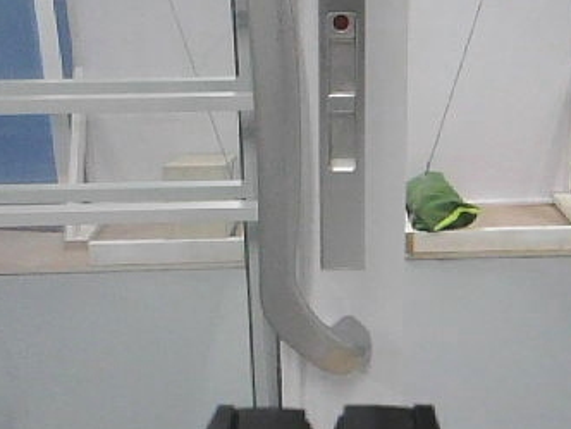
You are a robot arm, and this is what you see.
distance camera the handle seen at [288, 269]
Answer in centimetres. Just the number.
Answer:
50.7
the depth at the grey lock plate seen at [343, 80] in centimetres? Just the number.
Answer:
48.5
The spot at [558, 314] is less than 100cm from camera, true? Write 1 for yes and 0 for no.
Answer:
0
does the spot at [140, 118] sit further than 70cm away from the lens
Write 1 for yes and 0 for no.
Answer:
0
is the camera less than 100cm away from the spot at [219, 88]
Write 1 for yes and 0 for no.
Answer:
1
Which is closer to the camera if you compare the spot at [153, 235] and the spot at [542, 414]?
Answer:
spot at [153, 235]
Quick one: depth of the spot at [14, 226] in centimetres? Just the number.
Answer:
55.8
